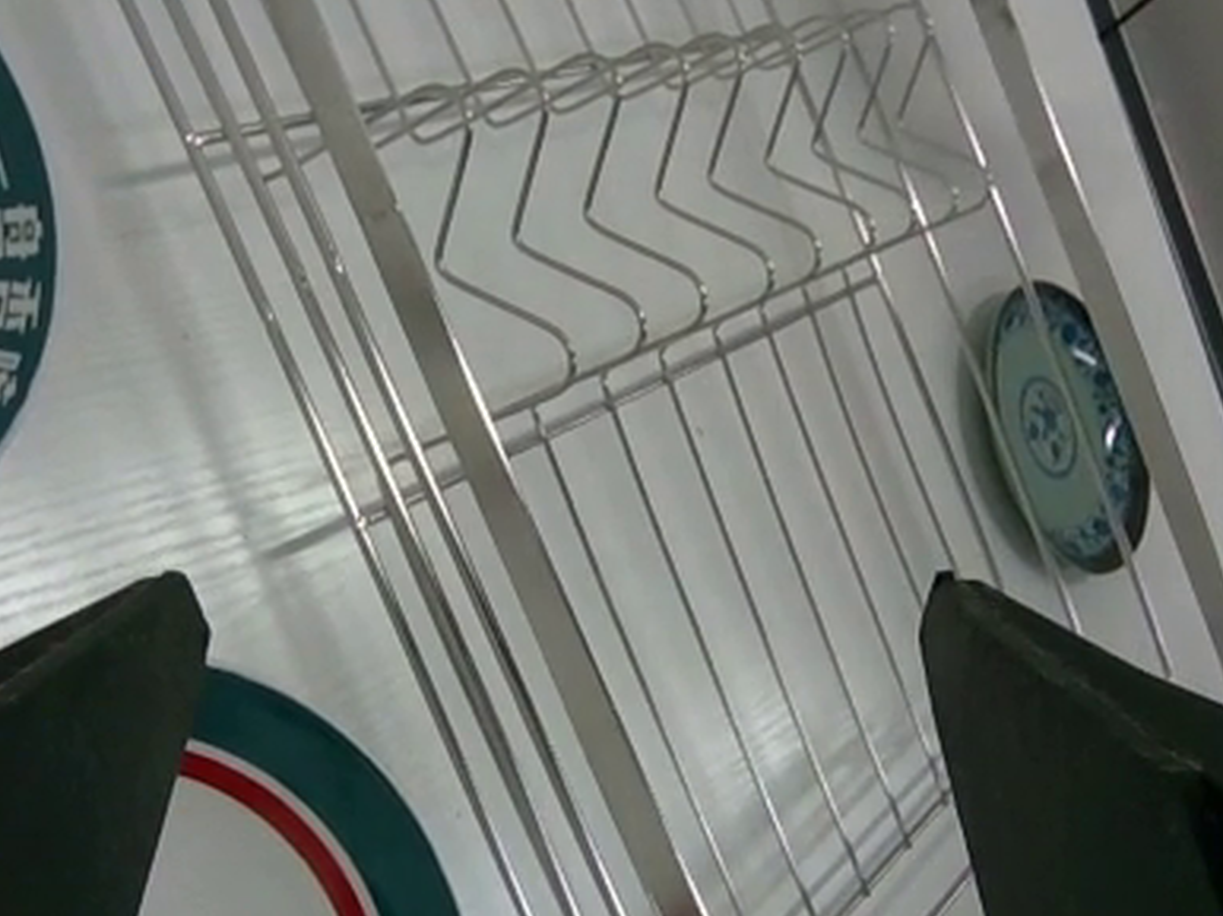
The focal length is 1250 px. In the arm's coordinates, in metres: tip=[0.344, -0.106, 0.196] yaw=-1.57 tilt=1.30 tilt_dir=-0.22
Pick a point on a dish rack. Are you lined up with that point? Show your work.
Dish rack: pixel (552, 74)
Where the gripper would land if it went straight down: (65, 758)
Error right in the image ≈ 0.126 m
Error up in the image ≈ 0.242 m
Image right, in the arm's axes = (cos(yaw), sin(yaw)) = (cos(-1.57), sin(-1.57)) = (0.001, -1.000)
Image up, in the arm's axes = (-sin(yaw), cos(yaw)) = (1.000, 0.001)
Move = error right * image right + error up * image up = 0.126 * (0.001, -1.000) + 0.242 * (1.000, 0.001) = (0.242, -0.126) m
New position = tip + move = (0.344, -0.106) + (0.242, -0.126) = (0.586, -0.232) m
Distance to move = sqrt(0.242^2 + (-0.126)^2) = 0.273 m
Lined up (within 0.02 m)? 0.273 >= 0.02, so no
